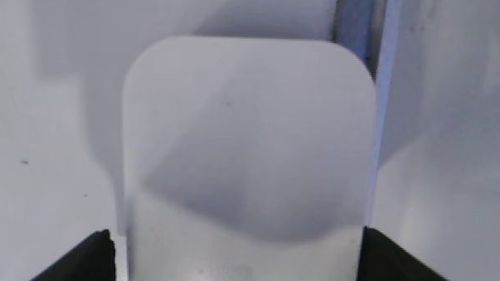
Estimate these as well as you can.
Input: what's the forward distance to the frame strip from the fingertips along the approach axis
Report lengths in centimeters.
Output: 2.5
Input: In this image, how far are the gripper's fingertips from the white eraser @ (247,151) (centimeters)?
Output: 3.6
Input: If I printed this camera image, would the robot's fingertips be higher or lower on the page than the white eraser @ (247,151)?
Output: lower
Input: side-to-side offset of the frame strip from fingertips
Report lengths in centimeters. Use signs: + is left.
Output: -3.6
